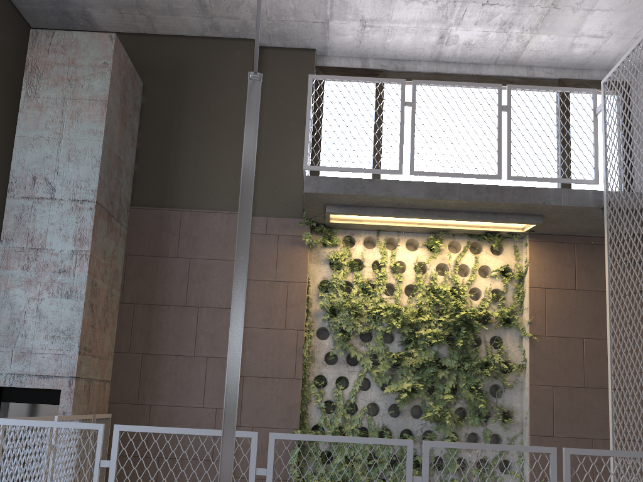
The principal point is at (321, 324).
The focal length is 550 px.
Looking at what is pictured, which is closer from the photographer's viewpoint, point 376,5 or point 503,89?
point 376,5

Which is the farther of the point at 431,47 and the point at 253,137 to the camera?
the point at 431,47

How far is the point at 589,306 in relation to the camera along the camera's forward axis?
567 centimetres

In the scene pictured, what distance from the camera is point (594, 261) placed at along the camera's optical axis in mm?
5739

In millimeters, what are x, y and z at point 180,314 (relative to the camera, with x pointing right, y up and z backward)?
(-1424, 99, -5562)

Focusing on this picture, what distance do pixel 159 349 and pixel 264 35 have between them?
11.7 feet

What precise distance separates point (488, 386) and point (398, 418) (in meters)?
0.99

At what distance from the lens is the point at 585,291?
5691 millimetres

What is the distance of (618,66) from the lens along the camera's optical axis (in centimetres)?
474

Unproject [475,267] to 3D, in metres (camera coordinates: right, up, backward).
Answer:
(1.65, 0.60, -5.89)

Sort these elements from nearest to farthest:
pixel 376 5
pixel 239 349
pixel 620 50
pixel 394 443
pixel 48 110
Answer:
pixel 239 349 → pixel 394 443 → pixel 48 110 → pixel 376 5 → pixel 620 50

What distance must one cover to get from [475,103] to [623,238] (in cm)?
245

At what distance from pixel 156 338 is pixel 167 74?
9.46 feet

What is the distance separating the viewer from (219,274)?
562 centimetres

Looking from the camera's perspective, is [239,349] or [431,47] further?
[431,47]

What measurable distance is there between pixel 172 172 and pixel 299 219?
1424mm

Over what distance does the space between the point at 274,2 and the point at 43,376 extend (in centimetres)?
418

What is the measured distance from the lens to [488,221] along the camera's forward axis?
5270 mm

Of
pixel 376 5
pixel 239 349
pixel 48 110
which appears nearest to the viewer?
pixel 239 349

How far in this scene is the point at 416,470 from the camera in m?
5.51

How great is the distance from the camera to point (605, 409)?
5.52 m

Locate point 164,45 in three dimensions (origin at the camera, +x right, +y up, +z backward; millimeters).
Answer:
(-1710, 3040, -6010)

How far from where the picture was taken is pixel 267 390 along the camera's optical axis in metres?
5.57
